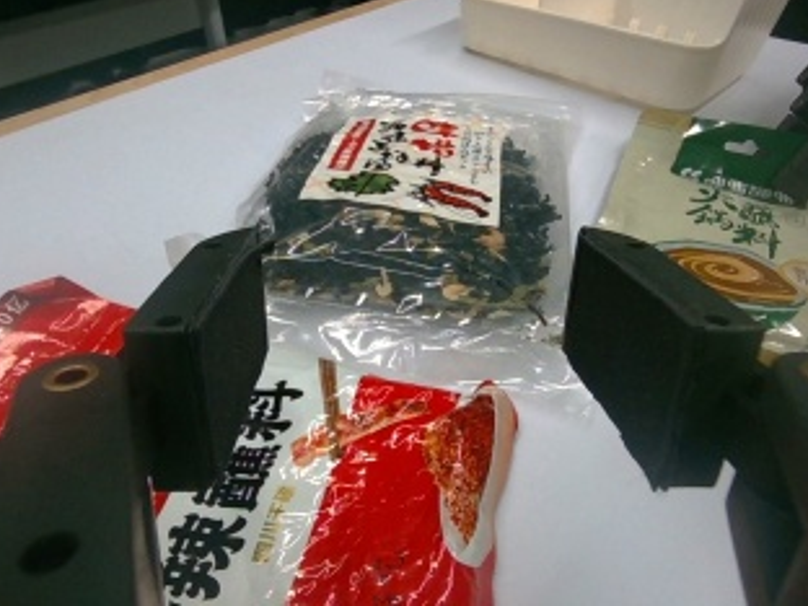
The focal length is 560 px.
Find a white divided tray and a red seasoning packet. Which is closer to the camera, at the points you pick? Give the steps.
White divided tray: at (612, 50), depth ≈ 40.3 cm
Red seasoning packet: at (392, 501), depth ≈ 18.0 cm
Compare the depths: 18.0 < 40.3
Closer to the camera: red seasoning packet
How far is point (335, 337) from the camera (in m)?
0.237
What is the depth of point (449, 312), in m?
0.240
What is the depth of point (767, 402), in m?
0.071
